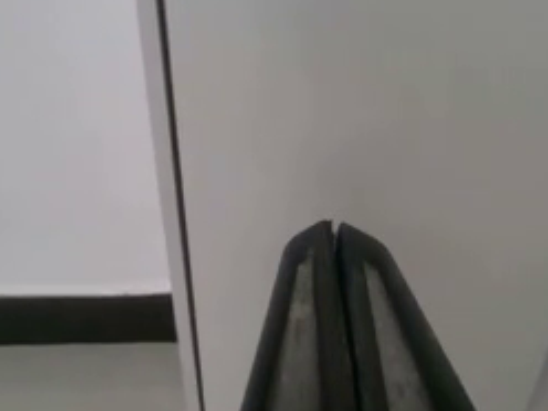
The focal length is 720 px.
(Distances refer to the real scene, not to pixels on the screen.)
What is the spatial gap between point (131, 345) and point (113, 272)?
11.2 centimetres

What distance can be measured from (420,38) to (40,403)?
676 millimetres

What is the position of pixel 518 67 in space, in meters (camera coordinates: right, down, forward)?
(0.136, -0.077, 0.413)

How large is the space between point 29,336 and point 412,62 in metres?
0.689

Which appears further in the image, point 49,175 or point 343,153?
point 49,175

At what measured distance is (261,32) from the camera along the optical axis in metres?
0.393

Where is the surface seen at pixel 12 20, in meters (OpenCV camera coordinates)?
(-0.251, -0.174, 0.702)

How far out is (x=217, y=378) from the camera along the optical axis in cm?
54.6

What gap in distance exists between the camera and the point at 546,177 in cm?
45.7

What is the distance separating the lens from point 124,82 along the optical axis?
742 mm

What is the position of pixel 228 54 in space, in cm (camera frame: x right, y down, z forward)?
(-2.6, -8.1, 39.8)

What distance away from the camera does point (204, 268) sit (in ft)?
1.584

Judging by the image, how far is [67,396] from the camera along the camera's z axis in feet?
2.850

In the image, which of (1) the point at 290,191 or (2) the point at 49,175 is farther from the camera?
(2) the point at 49,175

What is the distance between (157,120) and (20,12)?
36.1cm

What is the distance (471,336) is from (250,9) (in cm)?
29.8

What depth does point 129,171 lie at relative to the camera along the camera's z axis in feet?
2.627

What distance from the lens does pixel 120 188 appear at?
0.813 metres

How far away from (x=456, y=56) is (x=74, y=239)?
57.1 centimetres

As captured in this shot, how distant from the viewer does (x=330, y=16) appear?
0.390m
